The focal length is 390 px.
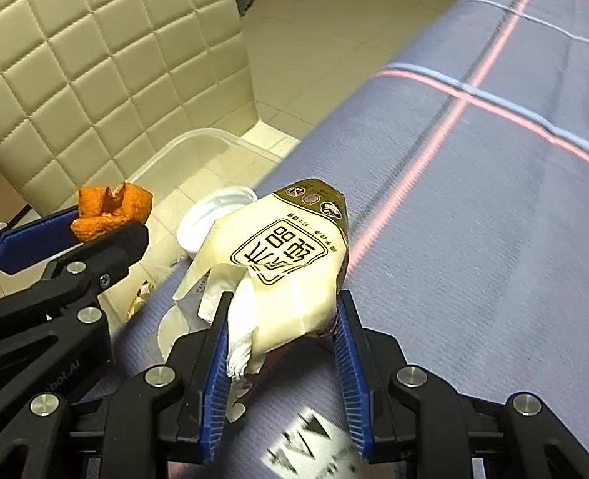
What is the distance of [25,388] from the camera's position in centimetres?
6.4

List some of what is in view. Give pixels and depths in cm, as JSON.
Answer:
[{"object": "printed paper slip", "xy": [325, 463], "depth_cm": 11.8}, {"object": "cream food wrapper", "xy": [287, 270], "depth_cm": 10.8}]

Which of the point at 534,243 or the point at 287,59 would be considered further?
the point at 287,59

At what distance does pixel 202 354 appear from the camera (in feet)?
0.279

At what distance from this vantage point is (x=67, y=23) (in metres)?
0.325

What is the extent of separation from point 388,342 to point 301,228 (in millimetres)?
45

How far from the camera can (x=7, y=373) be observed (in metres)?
0.070

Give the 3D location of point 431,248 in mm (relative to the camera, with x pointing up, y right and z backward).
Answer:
(-4, 58, -157)

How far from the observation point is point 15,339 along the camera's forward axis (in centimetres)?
7.6

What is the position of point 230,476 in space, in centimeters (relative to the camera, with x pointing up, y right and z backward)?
(-8.5, -2.2, -11.7)

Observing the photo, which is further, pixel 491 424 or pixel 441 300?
pixel 441 300

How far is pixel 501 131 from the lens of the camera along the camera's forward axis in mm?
189

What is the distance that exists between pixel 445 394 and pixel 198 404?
0.050m

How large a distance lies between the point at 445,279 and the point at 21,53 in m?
0.442

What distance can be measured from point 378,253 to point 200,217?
8.5 cm

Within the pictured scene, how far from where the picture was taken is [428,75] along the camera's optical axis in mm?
221

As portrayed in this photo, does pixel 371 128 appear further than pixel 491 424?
Yes

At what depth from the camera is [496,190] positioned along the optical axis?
0.557ft
